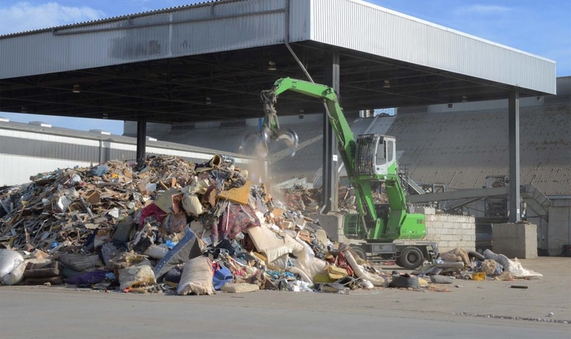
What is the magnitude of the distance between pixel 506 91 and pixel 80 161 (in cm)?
2504

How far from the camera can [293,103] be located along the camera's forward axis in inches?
1652

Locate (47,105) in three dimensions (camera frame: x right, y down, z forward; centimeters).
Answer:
(-1377, -372, 4378)

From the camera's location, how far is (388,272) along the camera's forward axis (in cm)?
2361

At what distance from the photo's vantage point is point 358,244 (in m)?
25.6

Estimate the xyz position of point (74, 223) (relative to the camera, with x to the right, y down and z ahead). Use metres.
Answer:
(-6.01, 1.54, 21.56)

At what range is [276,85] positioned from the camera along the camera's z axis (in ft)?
73.3

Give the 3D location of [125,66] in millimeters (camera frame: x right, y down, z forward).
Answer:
(-6862, -4427, 32438)

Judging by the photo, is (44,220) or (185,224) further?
(44,220)

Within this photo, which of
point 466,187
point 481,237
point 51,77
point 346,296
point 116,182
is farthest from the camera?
point 466,187

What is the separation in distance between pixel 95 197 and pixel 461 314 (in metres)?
12.9

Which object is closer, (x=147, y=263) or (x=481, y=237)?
(x=147, y=263)

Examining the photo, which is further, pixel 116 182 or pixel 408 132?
pixel 408 132

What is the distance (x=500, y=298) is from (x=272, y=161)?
3948 cm

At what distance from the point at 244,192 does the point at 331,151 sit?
347 inches

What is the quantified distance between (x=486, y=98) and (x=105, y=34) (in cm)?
2012

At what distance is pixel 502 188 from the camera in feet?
132

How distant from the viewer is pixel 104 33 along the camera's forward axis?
99.6ft

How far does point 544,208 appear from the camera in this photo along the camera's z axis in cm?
4300

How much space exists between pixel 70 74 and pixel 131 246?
1721 centimetres

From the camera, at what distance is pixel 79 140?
150 ft

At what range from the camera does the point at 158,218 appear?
771 inches

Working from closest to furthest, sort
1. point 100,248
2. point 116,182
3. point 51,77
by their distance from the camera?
point 100,248 < point 116,182 < point 51,77
